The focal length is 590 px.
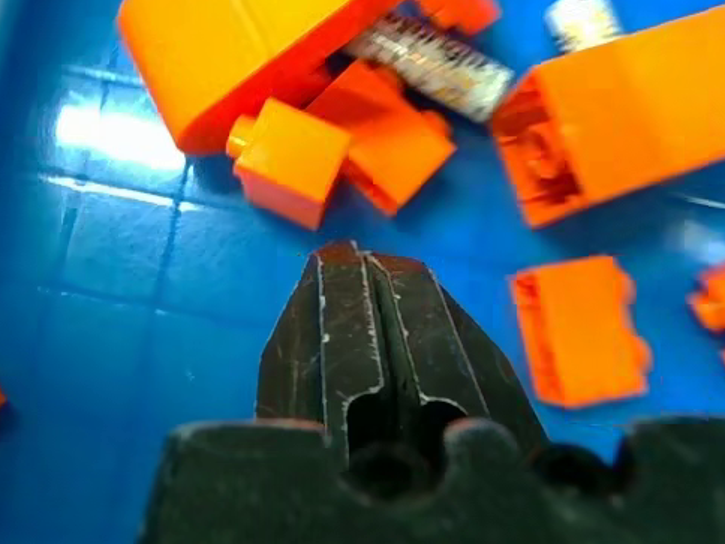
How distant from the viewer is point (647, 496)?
0.056m

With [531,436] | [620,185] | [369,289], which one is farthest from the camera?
[620,185]

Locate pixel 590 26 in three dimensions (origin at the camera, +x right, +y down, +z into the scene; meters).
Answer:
(0.055, -0.060, 0.145)

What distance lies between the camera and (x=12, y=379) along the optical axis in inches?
4.94

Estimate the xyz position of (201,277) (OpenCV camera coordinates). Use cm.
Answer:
(-3.7, 0.1, 13.5)

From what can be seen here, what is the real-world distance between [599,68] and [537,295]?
0.164ft

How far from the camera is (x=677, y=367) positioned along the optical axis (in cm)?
14.5

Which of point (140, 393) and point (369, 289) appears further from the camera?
point (140, 393)

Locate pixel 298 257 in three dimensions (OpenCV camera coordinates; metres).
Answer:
(-0.015, -0.004, 0.139)

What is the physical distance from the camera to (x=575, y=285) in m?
0.131

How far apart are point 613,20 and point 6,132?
157mm

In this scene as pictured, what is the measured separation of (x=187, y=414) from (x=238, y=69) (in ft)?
0.247

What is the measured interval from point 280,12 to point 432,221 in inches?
2.40

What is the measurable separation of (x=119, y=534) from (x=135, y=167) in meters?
0.083

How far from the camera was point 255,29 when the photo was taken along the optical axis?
0.107m

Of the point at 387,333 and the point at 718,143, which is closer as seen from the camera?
the point at 387,333

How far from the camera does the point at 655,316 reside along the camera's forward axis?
14.7 centimetres

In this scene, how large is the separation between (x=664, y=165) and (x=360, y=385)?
0.292ft

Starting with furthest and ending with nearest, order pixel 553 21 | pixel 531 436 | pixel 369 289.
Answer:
1. pixel 553 21
2. pixel 369 289
3. pixel 531 436

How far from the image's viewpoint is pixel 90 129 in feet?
0.442

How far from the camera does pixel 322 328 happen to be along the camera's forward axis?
7.7 centimetres

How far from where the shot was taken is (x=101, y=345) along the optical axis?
13.0 centimetres
